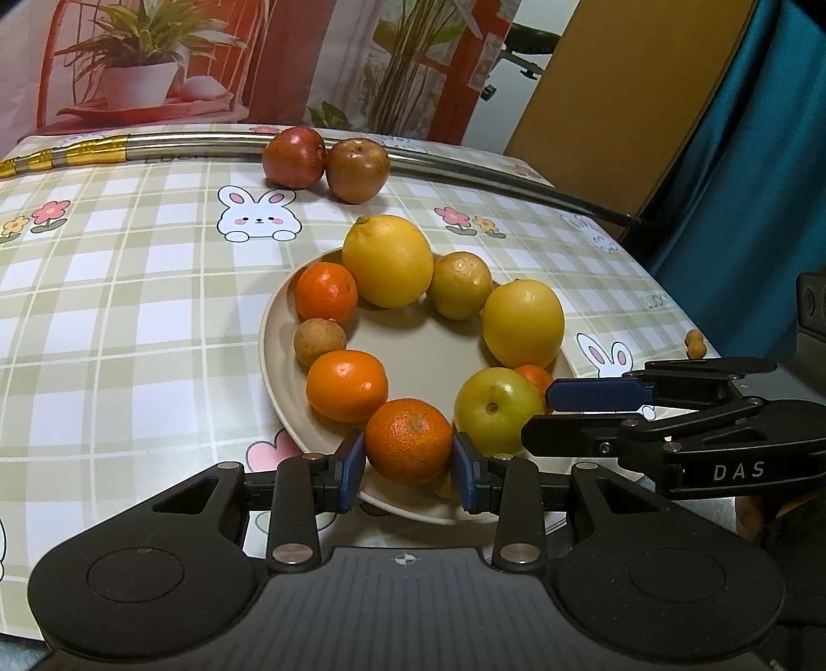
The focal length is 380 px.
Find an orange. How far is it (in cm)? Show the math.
Location: (408, 439)
Endpoints: (408, 398), (408, 485)
Span in the image = 485 - 398 = 87 px
Actual span: about 3.2 cm
Depth = focal length * actual span / span in the image = 380 * 3.2 / 87 = 14.0 cm
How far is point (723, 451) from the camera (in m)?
0.092
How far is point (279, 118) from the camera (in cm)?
61.0
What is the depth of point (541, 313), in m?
0.217
